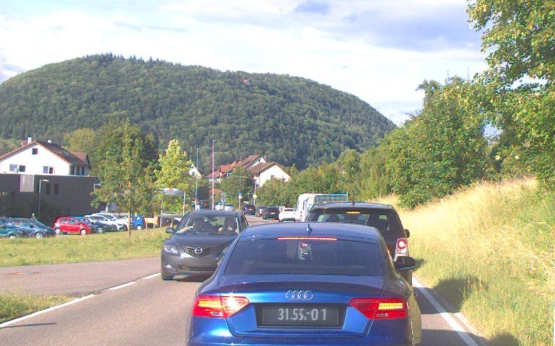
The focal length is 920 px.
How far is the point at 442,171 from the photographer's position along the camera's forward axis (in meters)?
57.5

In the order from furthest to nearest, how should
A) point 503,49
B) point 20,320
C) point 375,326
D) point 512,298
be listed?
point 503,49, point 512,298, point 20,320, point 375,326

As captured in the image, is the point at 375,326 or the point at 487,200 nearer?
the point at 375,326

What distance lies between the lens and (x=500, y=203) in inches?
1540

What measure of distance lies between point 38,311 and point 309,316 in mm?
8471

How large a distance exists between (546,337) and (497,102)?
1666 centimetres

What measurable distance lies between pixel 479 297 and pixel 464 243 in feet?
49.3

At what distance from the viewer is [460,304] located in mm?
14844

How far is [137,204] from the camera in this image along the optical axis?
196ft

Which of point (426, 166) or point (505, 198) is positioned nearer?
point (505, 198)

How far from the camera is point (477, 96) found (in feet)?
86.2

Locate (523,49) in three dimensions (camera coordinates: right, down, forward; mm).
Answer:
(7092, -3413, 26121)

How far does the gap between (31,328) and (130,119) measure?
47995 mm

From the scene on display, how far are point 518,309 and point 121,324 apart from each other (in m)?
5.24

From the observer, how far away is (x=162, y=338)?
1097 centimetres

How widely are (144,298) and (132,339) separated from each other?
502 centimetres

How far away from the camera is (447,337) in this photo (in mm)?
11139

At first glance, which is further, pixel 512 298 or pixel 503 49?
pixel 503 49

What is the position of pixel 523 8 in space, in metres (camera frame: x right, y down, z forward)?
(6.43, -4.14, 23.76)

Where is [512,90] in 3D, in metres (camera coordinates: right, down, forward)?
(6.98, -2.37, 26.99)

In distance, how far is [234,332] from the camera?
6477mm

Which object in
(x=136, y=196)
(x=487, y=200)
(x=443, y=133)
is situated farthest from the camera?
(x=136, y=196)

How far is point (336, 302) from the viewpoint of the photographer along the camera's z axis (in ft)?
21.0
